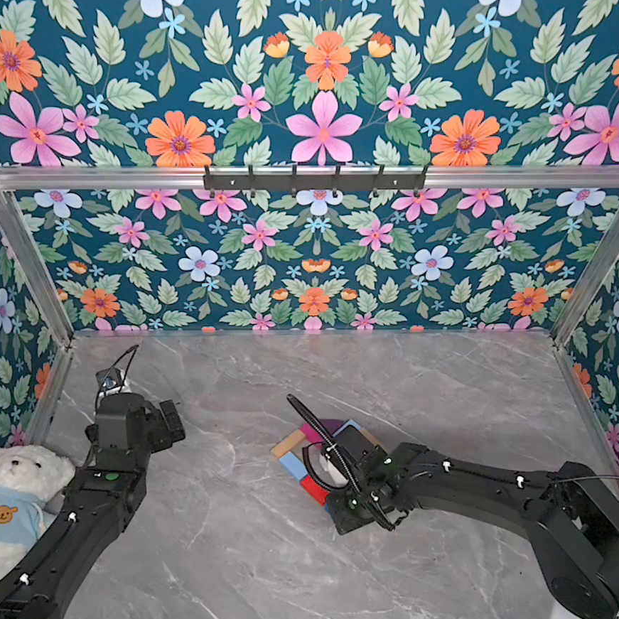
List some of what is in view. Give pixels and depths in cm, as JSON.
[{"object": "wooden block", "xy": [278, 452], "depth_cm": 100.7}, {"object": "black hook rail", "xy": [223, 176], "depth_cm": 93.9}]
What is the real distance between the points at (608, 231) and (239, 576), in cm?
97.8
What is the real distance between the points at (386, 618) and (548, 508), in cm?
41.5
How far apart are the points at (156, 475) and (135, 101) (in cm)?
65.8
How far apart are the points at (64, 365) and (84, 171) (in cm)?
45.3
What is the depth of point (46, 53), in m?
0.80
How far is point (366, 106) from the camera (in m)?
0.86
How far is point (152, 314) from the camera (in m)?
1.22
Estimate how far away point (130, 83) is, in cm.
83.6
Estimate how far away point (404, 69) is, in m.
0.82
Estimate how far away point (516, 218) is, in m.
1.03
